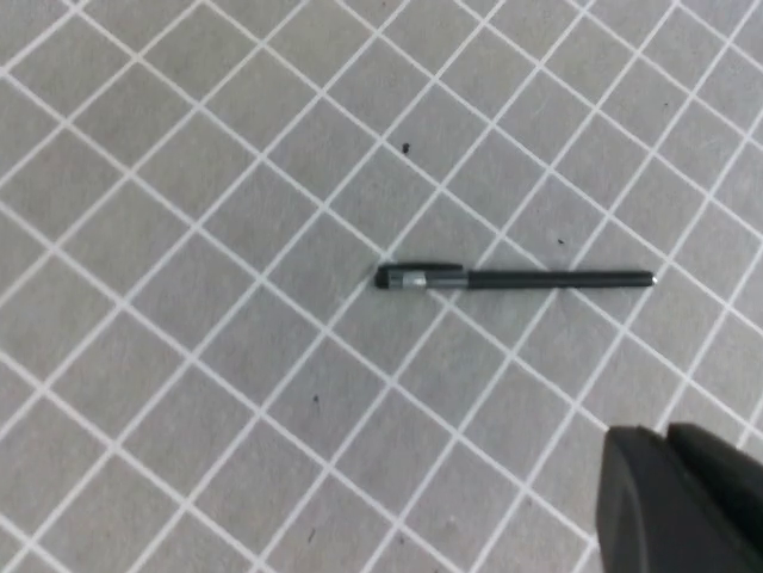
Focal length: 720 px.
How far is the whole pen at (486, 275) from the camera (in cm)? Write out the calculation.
True size ≈ 14.6 cm
Edge pixels: (374, 275), (653, 275)
Apparent size = 653 − 374 = 279 px
Depth = focal length × true size / apparent size = 720 × 14.6 / 279 = 37.7 cm
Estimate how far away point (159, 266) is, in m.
0.326
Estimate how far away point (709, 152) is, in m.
0.406
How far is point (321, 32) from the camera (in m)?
0.378
